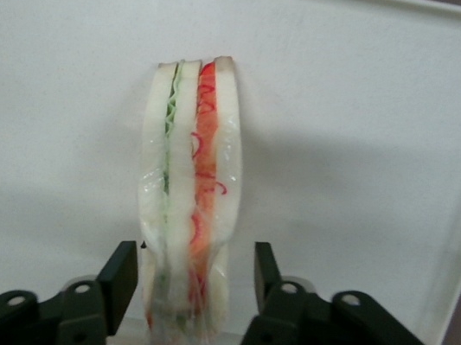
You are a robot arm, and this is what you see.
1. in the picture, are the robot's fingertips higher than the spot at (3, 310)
Yes.
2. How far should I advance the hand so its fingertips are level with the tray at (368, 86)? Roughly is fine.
6 centimetres.
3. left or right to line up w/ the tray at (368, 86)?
Right.
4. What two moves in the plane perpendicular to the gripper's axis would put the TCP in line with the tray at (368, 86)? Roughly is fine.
Right by 10 centimetres, up by 8 centimetres.
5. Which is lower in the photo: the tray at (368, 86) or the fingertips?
The fingertips.
